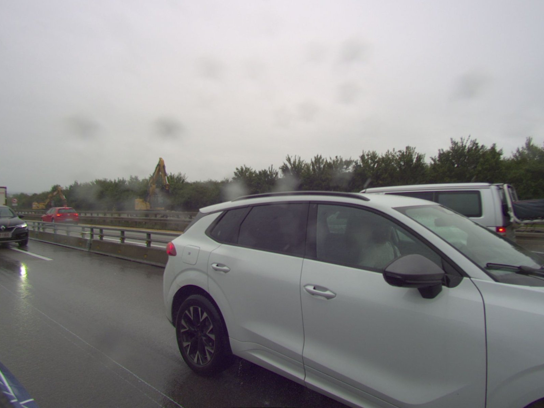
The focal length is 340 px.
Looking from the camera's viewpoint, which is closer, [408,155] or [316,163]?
[408,155]

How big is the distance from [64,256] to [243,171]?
45.2m

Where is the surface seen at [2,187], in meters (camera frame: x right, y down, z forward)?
(-32.78, -1.98, 40.85)

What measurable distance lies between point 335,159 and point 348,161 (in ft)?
8.89

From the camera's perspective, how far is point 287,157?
49314mm

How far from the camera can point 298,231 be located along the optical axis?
3.14 metres

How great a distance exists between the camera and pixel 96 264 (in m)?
10.9

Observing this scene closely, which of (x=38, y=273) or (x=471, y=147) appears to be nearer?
(x=38, y=273)

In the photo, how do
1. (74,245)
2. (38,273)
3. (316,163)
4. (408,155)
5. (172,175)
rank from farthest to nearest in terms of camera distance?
(172,175) > (316,163) > (408,155) > (74,245) > (38,273)

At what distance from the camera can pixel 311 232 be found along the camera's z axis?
3662 millimetres

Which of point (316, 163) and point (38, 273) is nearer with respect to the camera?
point (38, 273)

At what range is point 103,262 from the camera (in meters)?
10.8

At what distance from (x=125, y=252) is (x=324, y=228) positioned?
7.95 metres

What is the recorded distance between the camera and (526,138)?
31.8 meters

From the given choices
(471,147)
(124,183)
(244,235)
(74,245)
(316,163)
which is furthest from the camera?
(124,183)

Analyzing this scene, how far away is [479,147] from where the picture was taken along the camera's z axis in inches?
1320

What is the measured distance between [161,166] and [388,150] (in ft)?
97.3

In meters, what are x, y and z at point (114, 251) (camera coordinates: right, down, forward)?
(-4.70, 1.38, 10.06)

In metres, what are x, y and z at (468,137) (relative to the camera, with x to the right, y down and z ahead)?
(19.94, -6.50, 34.60)

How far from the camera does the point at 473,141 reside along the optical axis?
33432 millimetres

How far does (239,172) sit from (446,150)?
30.6 m

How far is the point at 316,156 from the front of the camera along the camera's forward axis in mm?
46661

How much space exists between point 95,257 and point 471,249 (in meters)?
10.9
